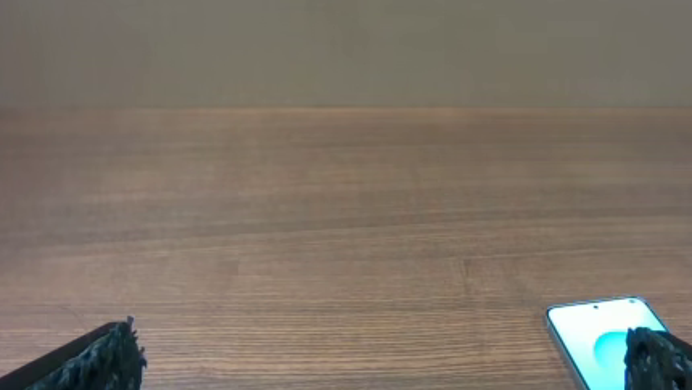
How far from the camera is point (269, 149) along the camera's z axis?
539 mm

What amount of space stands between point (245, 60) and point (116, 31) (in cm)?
14.0

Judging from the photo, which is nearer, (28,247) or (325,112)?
(28,247)

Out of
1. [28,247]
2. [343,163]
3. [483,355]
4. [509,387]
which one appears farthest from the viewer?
[343,163]

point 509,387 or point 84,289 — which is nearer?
point 509,387

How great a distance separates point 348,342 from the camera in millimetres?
321

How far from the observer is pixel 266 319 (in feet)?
1.117

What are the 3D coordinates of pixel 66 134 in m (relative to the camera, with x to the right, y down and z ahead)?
(-0.296, -0.065, 0.580)

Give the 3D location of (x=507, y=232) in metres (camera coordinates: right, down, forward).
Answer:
(0.128, 0.030, 0.406)

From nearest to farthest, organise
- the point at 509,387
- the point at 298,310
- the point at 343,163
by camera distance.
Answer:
1. the point at 509,387
2. the point at 298,310
3. the point at 343,163

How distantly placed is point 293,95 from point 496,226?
0.307 meters

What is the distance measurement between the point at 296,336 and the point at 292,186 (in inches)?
6.98

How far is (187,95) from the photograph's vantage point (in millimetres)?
623

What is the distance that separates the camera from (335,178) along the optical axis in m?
0.488

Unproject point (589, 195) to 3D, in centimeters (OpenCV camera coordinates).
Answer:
(21.7, 0.1, 44.6)

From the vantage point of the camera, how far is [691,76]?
58.4cm

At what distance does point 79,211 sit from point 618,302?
418 mm

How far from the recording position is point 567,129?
56.1 cm

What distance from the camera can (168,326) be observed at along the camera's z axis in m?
0.339

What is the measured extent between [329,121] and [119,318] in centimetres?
31.9

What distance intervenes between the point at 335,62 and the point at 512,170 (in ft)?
0.781

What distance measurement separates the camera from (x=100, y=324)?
34.4cm

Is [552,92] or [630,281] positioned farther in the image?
[552,92]
